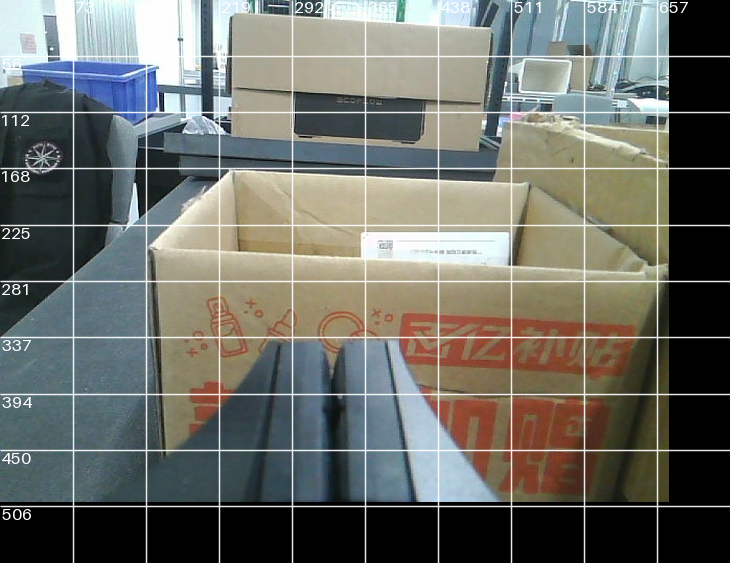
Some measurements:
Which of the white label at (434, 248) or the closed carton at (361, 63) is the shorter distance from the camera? Closer: the white label
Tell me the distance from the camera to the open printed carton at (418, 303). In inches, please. Roughly 8.1 inches from the viewpoint.
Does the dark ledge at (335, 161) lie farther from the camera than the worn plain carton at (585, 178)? Yes.
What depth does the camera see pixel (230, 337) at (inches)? It's about 8.3 inches away.
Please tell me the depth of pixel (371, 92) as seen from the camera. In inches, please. The camera is 36.4 inches from pixel (371, 92).
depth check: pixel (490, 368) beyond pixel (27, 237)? No.
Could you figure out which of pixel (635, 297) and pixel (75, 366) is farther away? Probably pixel (75, 366).
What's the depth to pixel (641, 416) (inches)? Depth: 8.8 inches.
